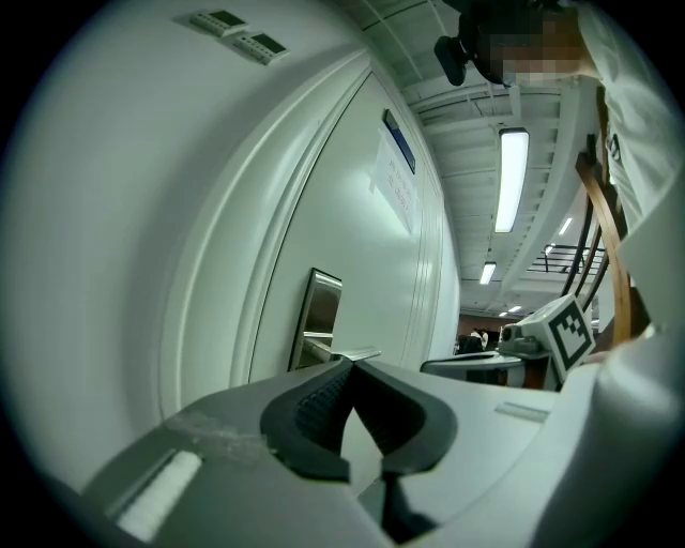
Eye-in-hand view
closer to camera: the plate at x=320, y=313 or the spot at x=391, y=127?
The plate at x=320, y=313.
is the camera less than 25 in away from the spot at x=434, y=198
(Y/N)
N.
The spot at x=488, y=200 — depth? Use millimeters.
1255 mm.
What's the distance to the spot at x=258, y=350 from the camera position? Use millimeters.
189 mm.
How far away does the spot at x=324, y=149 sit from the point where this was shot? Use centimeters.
25.4 cm.
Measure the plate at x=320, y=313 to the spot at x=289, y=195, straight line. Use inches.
7.3 in.
